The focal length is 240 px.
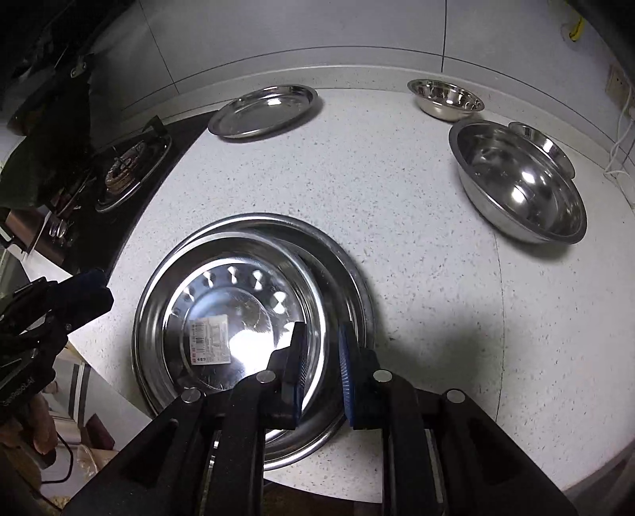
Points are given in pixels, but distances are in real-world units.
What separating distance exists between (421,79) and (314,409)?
0.484 m

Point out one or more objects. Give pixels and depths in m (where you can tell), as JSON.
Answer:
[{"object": "smaller bowl", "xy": [542, 143]}, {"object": "single flat plate", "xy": [263, 111], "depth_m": 0.366}, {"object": "stacked plates", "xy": [253, 337], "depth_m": 0.161}, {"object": "large bowl", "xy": [520, 183], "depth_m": 0.204}]

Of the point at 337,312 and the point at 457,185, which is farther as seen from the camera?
the point at 457,185

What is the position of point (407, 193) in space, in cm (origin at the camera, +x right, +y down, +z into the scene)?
(9.2, -7.5, 23.3)

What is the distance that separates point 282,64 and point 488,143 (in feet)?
1.260

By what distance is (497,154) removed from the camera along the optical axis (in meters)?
0.215

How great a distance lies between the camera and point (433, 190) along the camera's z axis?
0.760 feet

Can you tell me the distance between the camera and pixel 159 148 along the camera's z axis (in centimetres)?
34.7

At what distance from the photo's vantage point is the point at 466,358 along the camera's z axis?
150 mm

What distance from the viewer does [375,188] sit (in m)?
0.241

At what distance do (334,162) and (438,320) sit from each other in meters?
0.206

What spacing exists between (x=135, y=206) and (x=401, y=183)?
0.365 m

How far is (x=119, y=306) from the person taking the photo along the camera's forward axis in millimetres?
206

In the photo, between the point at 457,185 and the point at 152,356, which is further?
the point at 457,185

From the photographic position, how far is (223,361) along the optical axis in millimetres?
154

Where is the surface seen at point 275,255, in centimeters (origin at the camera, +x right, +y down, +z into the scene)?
(-3.0, -0.8, 16.8)

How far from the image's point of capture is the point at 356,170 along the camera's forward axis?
258mm

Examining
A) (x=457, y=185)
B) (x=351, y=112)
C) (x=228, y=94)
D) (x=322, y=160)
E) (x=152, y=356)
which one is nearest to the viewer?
(x=152, y=356)
